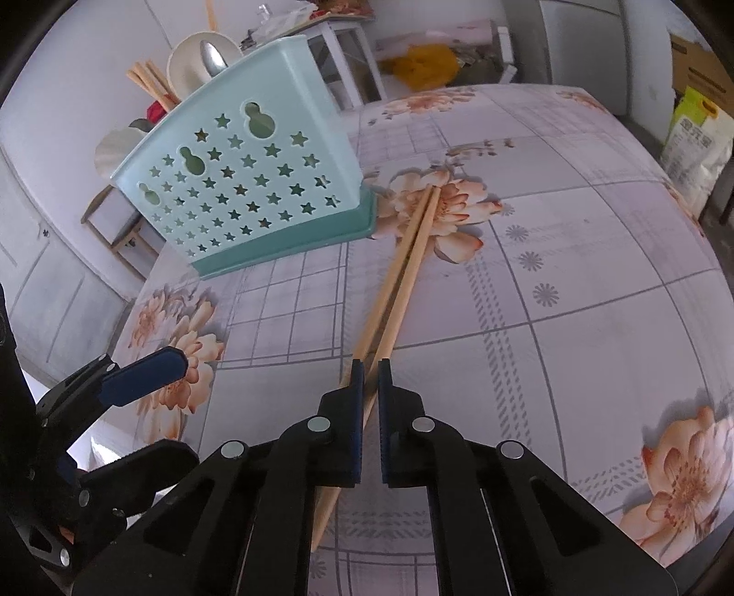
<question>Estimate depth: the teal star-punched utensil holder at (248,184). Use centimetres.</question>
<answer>approximately 15.9 cm</answer>
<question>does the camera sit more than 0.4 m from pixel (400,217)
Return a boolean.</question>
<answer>false</answer>
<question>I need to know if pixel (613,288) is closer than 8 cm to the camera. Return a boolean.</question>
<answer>false</answer>
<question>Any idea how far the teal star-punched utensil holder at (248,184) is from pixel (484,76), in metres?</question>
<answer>approximately 1.809 m</answer>
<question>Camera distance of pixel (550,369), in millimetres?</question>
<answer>approximately 106 mm</answer>
